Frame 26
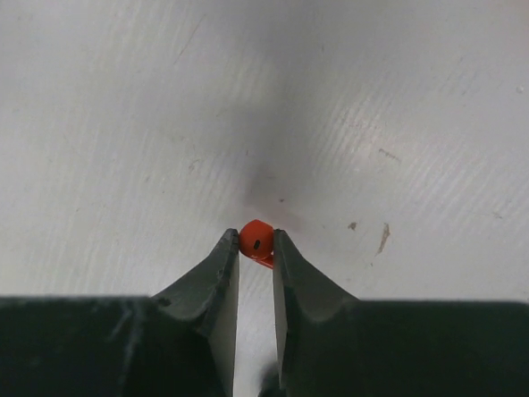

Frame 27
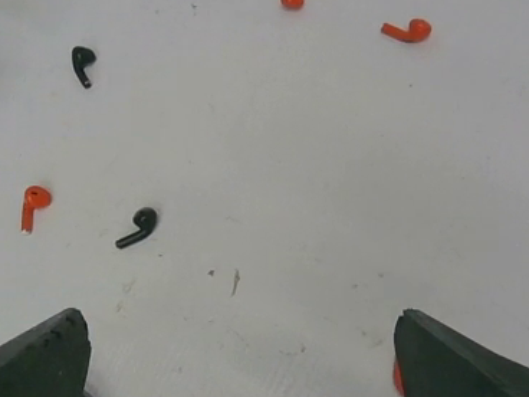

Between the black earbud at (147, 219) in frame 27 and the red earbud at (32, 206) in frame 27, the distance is 8.2 cm.
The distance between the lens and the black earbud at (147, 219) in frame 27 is 35.1 cm.
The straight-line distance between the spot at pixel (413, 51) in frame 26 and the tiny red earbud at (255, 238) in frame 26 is 9.7 cm.
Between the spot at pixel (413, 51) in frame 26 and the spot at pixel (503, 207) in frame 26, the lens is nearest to the spot at pixel (413, 51) in frame 26.
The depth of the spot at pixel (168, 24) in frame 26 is 13.6 cm.
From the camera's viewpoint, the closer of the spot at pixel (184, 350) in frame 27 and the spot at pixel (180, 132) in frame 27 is the spot at pixel (184, 350) in frame 27.
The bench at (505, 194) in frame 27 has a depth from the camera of 34.0 cm.
